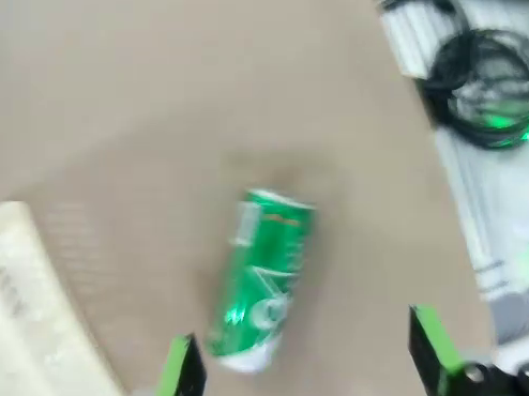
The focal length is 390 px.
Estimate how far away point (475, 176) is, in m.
0.42
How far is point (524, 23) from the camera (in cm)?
38.1
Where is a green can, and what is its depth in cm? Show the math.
Pixel: (276, 223)
Opposite edges: (227, 274), (292, 290)
Apparent size = √((292 - 227)² + (290 - 274)²) = 67 px
Actual size ≈ 4.8 cm
Distance = focal length × actual size / apparent size = 390 × 4.8 / 67 = 27.9 cm
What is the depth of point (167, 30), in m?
0.28
